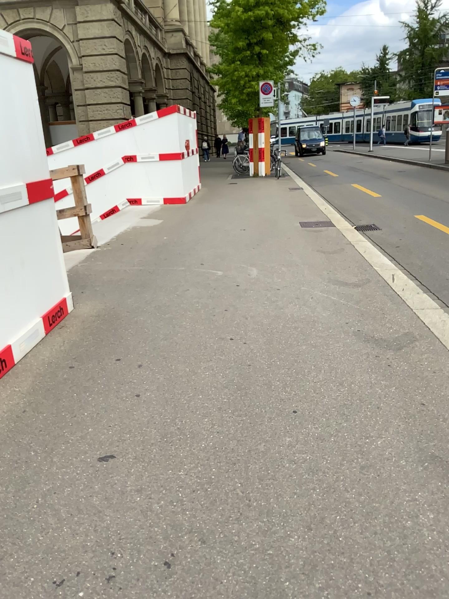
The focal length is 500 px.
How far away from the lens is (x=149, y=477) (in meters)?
2.15

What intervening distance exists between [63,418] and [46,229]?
5.90 feet

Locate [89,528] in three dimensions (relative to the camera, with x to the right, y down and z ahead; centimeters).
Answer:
(-52, 88, 188)

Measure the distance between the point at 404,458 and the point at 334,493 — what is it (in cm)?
42

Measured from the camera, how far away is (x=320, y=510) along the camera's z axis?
1939 mm

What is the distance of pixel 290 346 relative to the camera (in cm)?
343

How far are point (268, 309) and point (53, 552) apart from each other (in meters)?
2.68

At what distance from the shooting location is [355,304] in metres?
4.22

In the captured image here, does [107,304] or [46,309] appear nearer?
[46,309]

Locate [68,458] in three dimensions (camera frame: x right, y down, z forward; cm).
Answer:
(-73, 75, 230)

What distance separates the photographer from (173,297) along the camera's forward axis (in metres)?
4.52

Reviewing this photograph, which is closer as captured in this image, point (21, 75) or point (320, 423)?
point (320, 423)

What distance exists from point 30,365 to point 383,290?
3079 millimetres

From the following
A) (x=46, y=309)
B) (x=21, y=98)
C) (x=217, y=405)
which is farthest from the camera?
(x=46, y=309)

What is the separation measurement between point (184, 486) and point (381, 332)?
2099mm

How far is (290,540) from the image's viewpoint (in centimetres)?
180

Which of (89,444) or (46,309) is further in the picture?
(46,309)

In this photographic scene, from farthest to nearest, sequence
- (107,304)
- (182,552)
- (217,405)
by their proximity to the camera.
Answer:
(107,304) → (217,405) → (182,552)

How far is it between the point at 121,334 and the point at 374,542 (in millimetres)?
2406

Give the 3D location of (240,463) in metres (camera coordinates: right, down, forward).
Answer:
(0.07, 0.74, 2.23)

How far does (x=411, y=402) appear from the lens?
2680 mm

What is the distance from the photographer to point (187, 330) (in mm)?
3758

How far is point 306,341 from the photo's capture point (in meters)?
3.50
